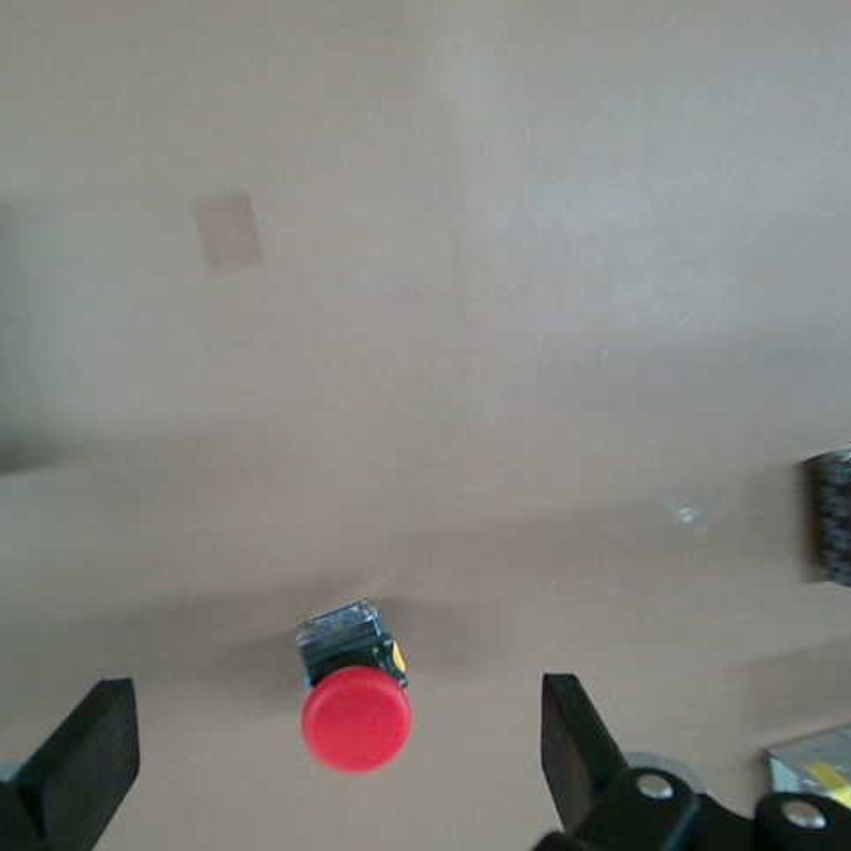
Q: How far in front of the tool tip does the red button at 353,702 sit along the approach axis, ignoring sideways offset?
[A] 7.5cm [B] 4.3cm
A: A
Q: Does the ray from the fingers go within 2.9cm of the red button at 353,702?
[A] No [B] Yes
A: A
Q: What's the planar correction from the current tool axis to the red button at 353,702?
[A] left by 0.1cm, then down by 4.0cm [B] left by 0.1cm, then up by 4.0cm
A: A
